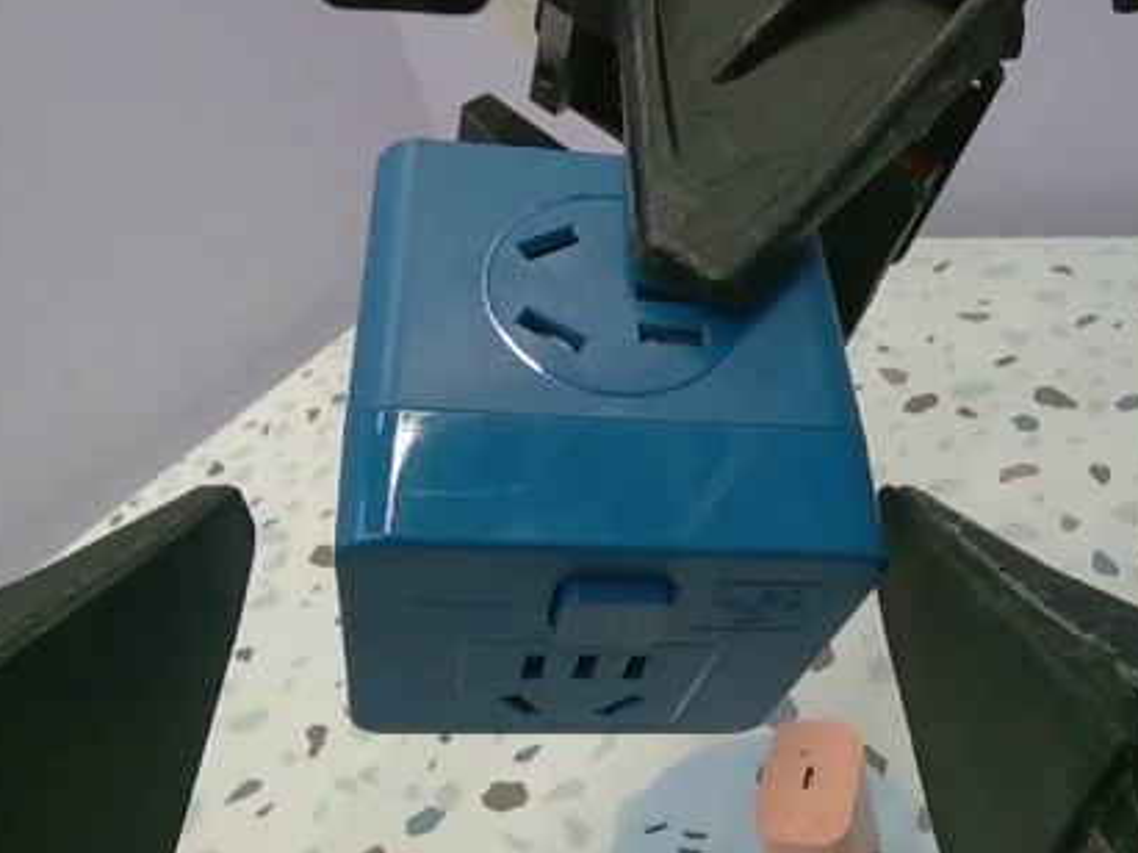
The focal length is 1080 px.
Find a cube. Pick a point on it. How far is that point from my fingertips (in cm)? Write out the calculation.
Where the fingertips would meet: pixel (558, 511), depth ≈ 14.8 cm
Cube: pixel (610, 510), depth ≈ 10.8 cm
Ahead = object depth - fingertip depth = 10.8 - 14.8 = -4.0 cm
Right of the fingertips ≈ 0.7 cm
Down from the fingertips ≈ -0.7 cm
Straight-line distance = sqrt(ahead^2 + right^2 + down^2) = sqrt((-4.0)^2 + 0.7^2 + (-0.7)^2) = 4.1 cm
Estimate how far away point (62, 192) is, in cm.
69.2
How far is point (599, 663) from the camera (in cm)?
12.3
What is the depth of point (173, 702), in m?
0.12
